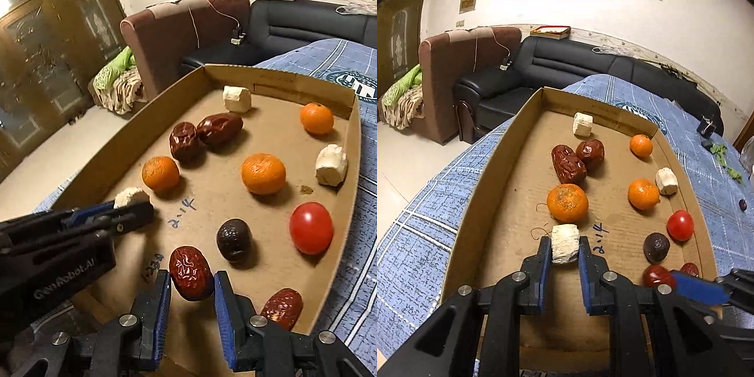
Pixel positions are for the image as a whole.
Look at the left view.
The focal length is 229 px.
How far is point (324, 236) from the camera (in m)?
0.117
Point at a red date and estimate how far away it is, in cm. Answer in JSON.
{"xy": [190, 272], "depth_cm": 12.0}
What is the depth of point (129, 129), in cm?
21.7
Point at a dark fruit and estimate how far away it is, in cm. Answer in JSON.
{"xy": [233, 240], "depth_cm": 13.1}
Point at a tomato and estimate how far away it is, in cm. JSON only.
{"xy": [311, 228], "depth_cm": 12.0}
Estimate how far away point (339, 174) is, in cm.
14.1
